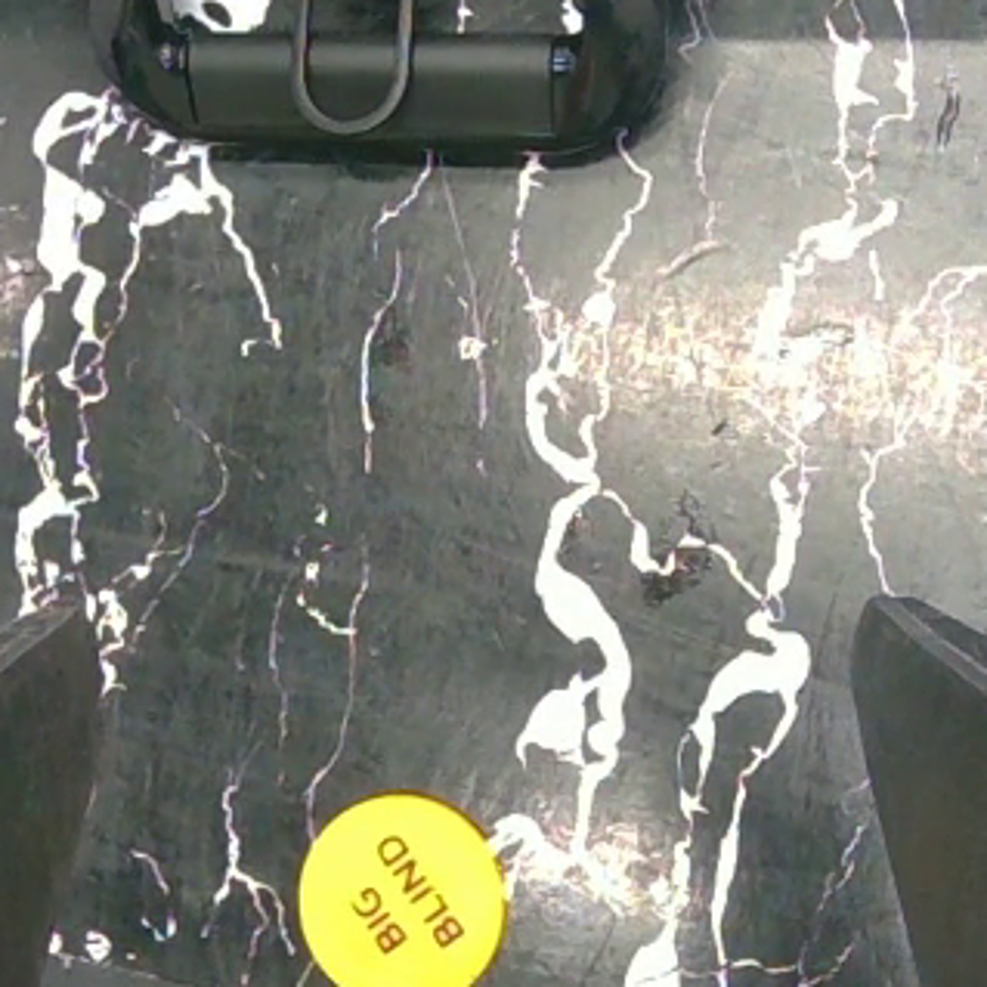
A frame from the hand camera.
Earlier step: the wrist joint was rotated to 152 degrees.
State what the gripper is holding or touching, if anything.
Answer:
Nothing between the fingers
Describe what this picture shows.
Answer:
A yellow disc marked "BIG BLIND" lies on a dark, marble-patterned surface with white veins, with a black object with a metal loop at the top and dark gripper fingers at the sides.
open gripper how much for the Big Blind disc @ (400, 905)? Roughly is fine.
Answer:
around 5 cm
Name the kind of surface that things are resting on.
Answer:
Black surface with white marble-like veins
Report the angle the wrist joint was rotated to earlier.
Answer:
The wrist joint was rotated to 152 degrees.
